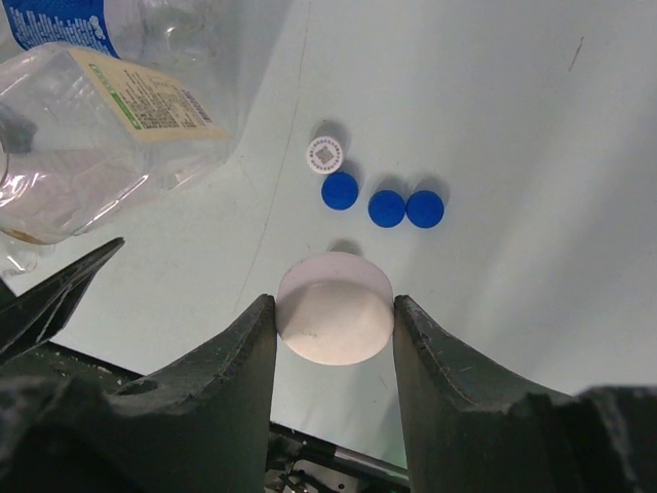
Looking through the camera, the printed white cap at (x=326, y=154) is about 347 mm away.
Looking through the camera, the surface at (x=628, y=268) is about 362 mm away.
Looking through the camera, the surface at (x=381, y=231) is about 371 mm away.
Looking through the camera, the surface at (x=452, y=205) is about 362 mm away.
